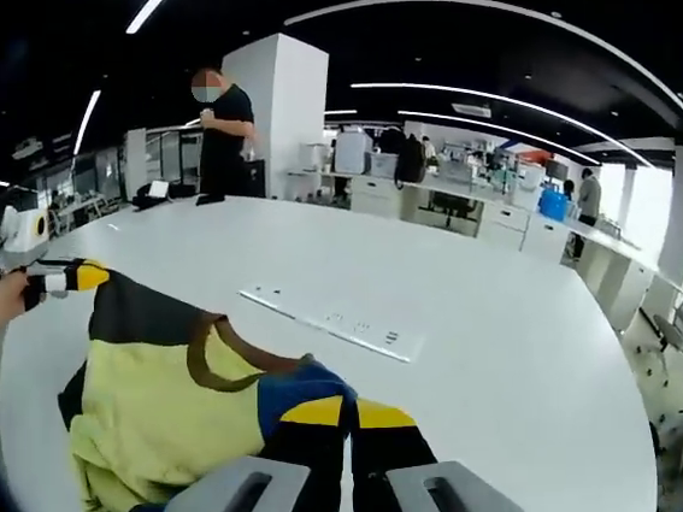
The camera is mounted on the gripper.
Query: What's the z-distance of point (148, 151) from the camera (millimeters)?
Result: 4017
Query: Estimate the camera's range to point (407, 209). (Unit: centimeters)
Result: 252.6
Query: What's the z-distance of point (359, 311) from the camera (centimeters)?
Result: 36.8
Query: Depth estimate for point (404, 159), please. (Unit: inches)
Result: 79.7
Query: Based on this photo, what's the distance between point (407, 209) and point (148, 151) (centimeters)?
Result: 539.9
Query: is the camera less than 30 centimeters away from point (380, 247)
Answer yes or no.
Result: no
